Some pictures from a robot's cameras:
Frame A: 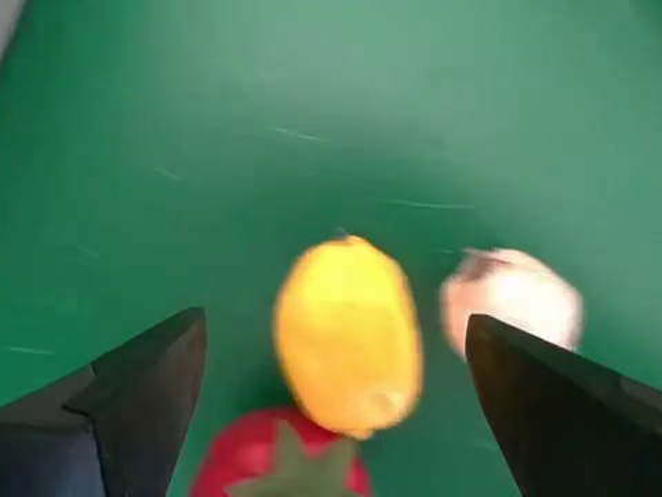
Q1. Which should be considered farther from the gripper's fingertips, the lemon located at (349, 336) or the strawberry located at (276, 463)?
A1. the strawberry

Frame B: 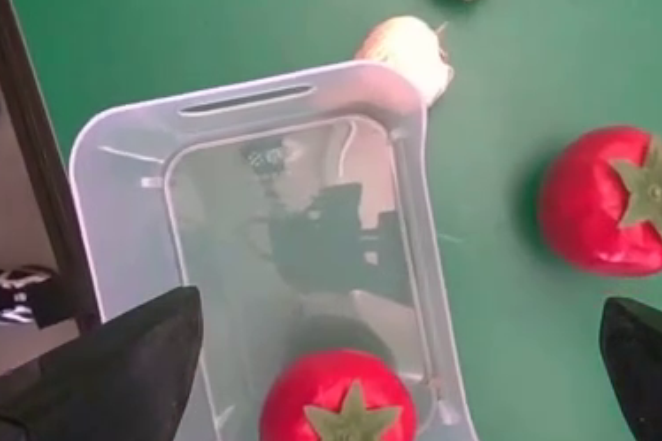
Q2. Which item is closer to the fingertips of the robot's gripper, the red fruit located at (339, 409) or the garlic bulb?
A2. the red fruit

